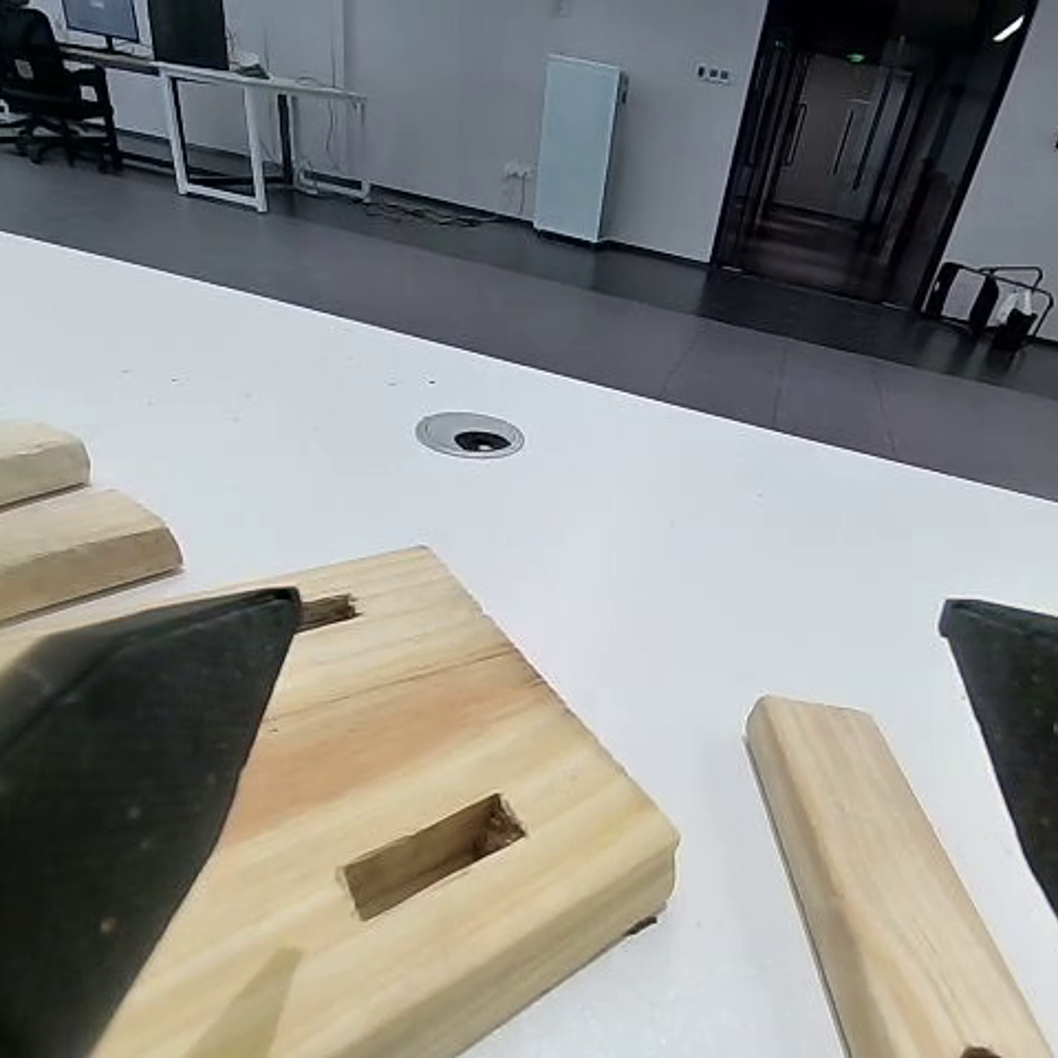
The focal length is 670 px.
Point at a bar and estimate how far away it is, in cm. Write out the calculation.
Position in the image: (873, 884)
Edges: (806, 927), (948, 856)
Apparent size = √((948 - 806)² + (927 - 856)²) = 159 px
True size ≈ 3.4 cm
Distance from the camera = focal length · true size / apparent size = 670 · 3.4 / 159 = 14.3 cm
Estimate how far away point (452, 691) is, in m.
0.151
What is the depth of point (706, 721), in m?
0.190
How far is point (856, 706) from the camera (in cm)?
20.5
